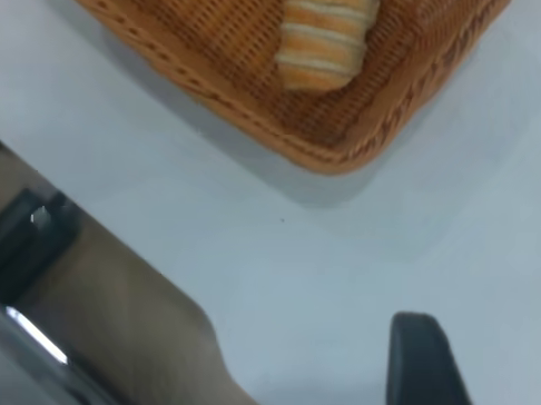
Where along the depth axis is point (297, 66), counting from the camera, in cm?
46.0 centimetres.
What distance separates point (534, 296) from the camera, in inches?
Point (534, 296) sits about 18.6 inches away.
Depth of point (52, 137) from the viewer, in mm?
496 millimetres, roughly.
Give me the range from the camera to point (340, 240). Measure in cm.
Point (340, 240) sits about 48.0 centimetres away.
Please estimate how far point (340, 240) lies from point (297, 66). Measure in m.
0.126 metres or so.
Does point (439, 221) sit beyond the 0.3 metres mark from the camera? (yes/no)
yes
